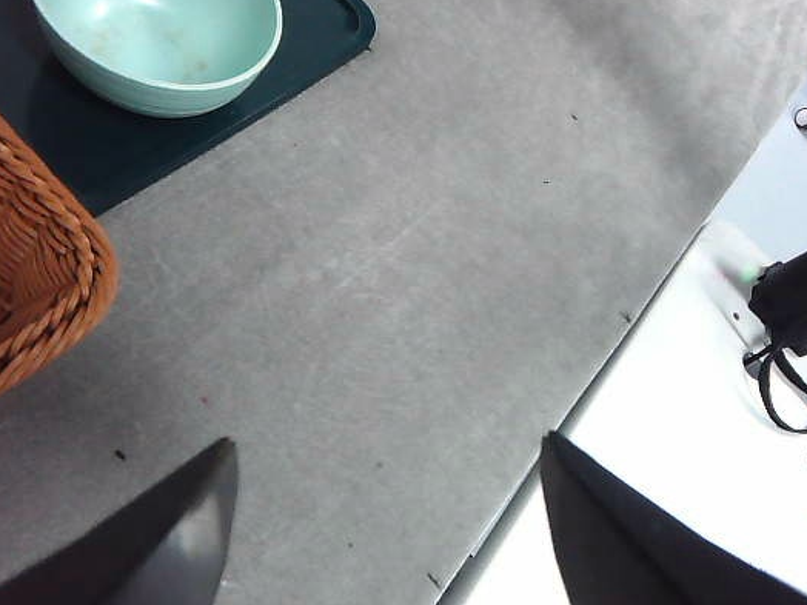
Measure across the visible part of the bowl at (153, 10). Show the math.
Actual size ~ 11.7 cm
Edges: (37, 17), (282, 17)
Size in the image = 282 - 37 = 245 px
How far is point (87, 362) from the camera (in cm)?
31.8
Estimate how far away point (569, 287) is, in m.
0.456
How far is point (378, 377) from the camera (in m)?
0.374
